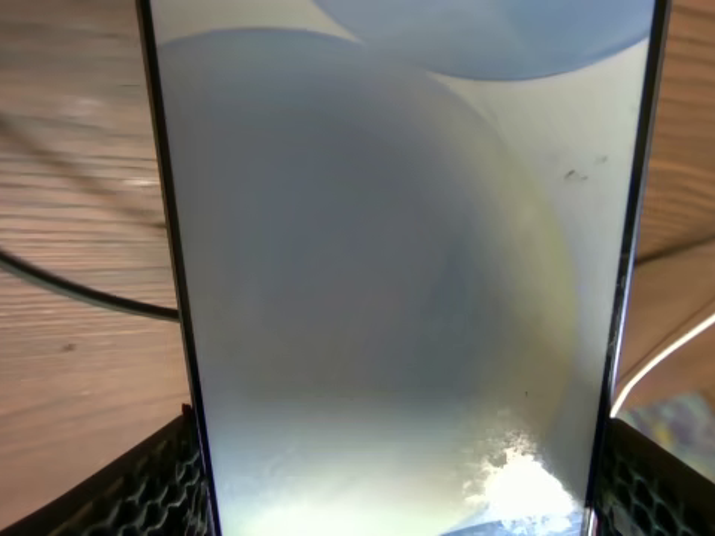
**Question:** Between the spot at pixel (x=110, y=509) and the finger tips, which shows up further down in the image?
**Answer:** The spot at pixel (x=110, y=509)

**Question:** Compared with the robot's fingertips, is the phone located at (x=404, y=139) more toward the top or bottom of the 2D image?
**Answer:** Top

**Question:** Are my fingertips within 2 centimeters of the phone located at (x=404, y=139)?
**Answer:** No

